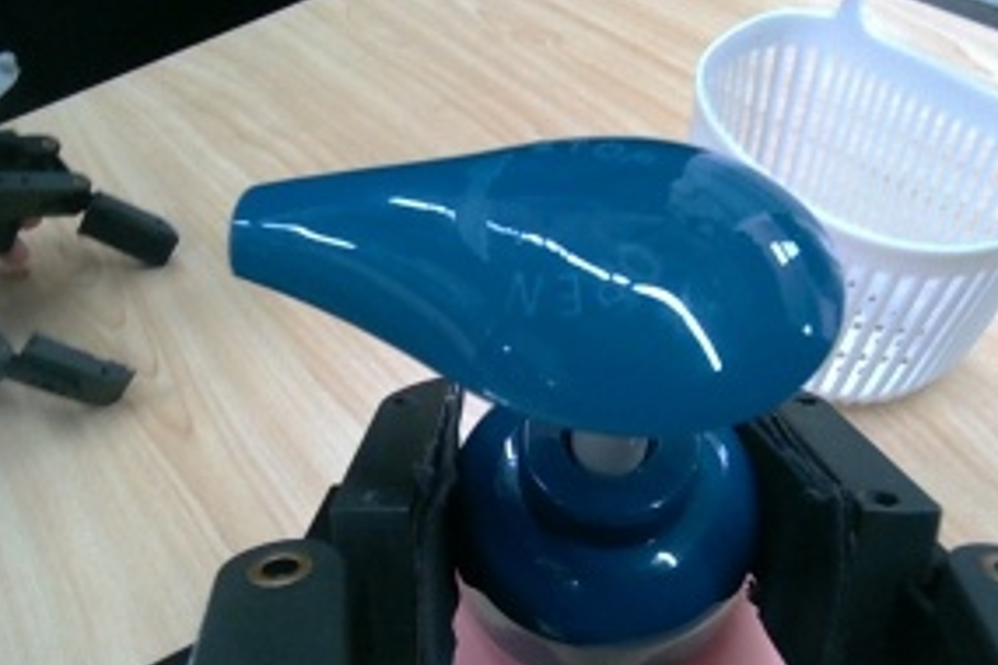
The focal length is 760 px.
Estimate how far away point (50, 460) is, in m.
0.306
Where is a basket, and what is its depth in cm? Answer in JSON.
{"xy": [936, 166], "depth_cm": 28.2}
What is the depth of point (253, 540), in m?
0.277
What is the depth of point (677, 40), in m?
0.469
